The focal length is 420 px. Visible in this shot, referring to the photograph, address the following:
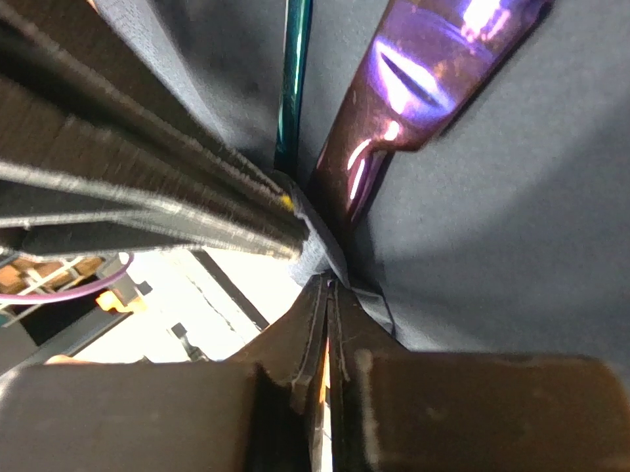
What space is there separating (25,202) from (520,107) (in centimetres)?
10.5

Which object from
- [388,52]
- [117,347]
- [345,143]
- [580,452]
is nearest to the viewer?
[580,452]

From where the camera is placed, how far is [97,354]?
3.84 meters

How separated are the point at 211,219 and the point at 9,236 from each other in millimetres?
59

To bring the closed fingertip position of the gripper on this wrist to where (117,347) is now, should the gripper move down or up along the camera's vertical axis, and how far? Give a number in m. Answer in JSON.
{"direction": "down", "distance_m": 0.987}

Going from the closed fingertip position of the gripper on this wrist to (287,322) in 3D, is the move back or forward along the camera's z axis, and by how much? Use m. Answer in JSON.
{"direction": "back", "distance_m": 0.050}

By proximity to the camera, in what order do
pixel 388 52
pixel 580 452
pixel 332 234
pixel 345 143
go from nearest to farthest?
1. pixel 580 452
2. pixel 388 52
3. pixel 345 143
4. pixel 332 234

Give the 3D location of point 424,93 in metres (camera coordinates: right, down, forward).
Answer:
(0.018, -0.023, 0.068)

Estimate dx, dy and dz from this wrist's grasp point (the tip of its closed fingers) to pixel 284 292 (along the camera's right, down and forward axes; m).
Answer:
(-0.019, 0.011, 0.063)

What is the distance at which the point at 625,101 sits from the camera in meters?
0.05

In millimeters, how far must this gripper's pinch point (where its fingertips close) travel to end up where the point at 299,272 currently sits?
13

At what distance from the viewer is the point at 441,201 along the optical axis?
88mm

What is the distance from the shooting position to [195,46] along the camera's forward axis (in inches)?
5.05

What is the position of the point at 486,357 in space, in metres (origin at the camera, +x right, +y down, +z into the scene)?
(0.014, 0.010, 0.034)

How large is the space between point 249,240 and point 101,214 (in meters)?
0.03

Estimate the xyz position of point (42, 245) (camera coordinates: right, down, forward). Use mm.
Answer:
(-75, 3, 118)

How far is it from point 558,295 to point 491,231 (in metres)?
0.02

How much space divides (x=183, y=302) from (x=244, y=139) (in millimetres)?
457

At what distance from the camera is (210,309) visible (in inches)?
15.52

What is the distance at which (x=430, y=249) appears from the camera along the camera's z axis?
10.1 centimetres

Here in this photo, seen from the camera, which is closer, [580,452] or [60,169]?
[580,452]

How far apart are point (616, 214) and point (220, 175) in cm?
7.8

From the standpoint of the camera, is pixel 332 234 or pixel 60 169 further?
pixel 332 234

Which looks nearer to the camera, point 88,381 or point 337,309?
point 88,381

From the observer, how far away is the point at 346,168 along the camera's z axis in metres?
0.10

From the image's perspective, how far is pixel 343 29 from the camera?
0.08m

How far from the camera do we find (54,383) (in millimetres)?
34
